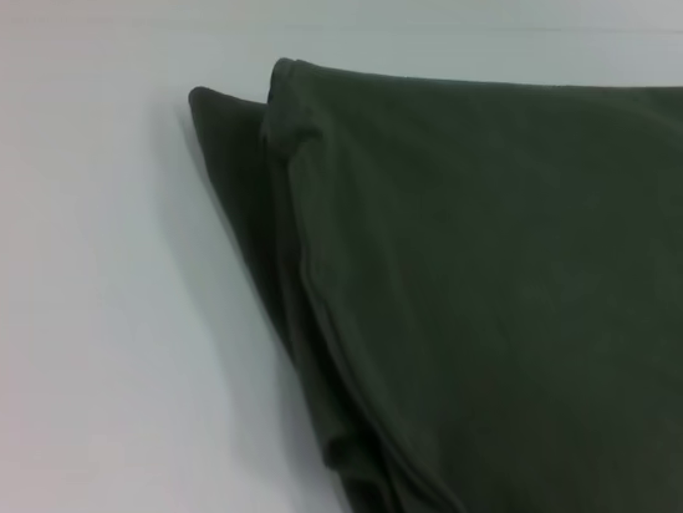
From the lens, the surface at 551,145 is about 362 mm away.
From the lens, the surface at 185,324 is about 237 mm away.
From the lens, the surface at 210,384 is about 226 mm away.
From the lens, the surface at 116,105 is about 297 mm away.
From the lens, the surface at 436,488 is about 218 mm away.
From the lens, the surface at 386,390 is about 239 mm away.
